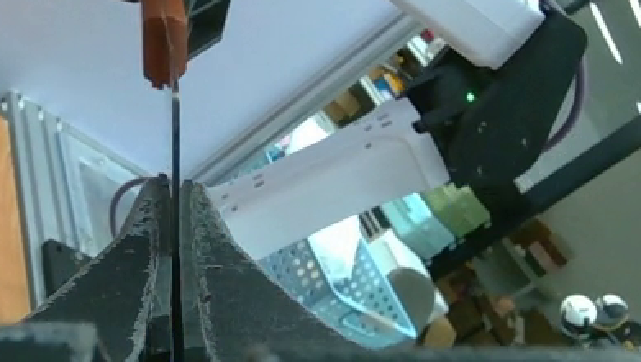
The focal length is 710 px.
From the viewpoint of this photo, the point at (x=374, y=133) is 0.524 m away.
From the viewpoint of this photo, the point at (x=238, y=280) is 0.093 m away.
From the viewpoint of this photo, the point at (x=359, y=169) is 0.522 m away.
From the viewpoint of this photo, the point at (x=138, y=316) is 0.078 m away.
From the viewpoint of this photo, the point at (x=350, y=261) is 0.964 m away.
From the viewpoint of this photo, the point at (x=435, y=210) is 4.321 m away.
